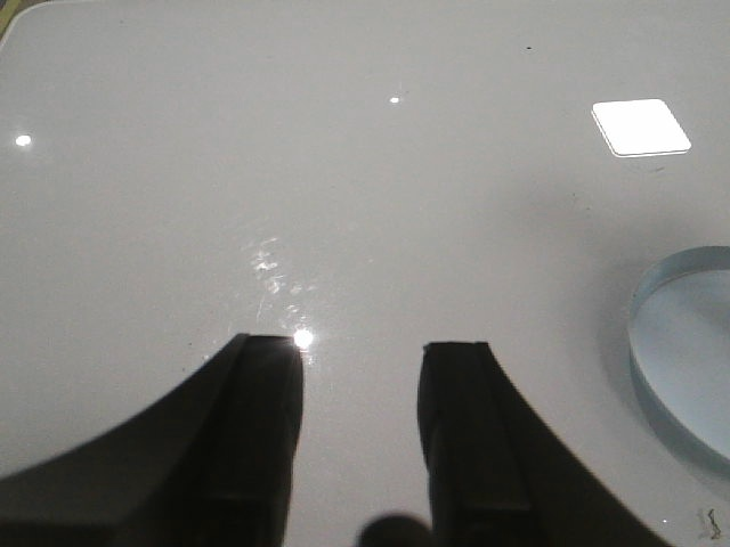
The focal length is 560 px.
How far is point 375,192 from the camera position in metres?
0.518

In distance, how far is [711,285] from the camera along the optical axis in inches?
17.46

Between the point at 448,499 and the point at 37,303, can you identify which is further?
the point at 37,303

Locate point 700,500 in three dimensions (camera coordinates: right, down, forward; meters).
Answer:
(0.207, 0.156, 0.347)

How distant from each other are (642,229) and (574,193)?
2.57 inches

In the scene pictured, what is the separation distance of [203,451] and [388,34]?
672 millimetres

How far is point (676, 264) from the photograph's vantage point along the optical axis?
44.6 centimetres

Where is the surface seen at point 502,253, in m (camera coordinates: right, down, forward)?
(0.115, 0.005, 0.470)

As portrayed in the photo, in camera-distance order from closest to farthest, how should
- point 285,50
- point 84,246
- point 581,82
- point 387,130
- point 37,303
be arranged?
1. point 37,303
2. point 84,246
3. point 387,130
4. point 581,82
5. point 285,50

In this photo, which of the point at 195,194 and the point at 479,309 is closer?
the point at 479,309

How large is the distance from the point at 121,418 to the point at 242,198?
21.4 cm

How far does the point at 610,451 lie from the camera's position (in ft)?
1.204

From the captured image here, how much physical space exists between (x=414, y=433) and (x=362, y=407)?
0.131 feet

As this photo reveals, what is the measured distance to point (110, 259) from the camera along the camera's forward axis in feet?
1.551

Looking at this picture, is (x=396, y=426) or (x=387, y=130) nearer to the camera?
(x=396, y=426)

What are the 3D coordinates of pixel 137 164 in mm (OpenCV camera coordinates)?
(-222, -81, 546)

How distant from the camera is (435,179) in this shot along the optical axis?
52.7 cm

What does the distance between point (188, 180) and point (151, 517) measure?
0.498 meters

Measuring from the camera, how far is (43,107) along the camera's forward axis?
0.603 m

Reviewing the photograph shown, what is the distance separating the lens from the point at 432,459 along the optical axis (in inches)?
3.66

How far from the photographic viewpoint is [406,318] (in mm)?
432

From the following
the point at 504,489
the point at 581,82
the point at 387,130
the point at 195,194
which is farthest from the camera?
the point at 581,82

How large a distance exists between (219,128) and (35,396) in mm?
302
